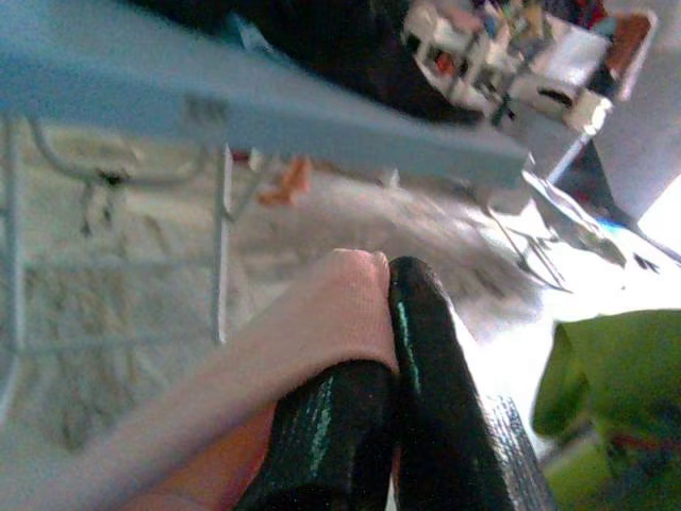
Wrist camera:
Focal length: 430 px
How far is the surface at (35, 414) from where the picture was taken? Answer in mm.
It's 783 millimeters away.

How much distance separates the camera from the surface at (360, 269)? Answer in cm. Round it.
8 centimeters from the camera.

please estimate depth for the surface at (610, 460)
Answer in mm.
Roughly 435 millimeters.

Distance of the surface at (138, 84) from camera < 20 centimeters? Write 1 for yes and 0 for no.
0

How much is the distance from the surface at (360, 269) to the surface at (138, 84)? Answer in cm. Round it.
Straight line: 24 centimeters.

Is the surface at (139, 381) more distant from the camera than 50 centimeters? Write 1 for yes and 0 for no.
1

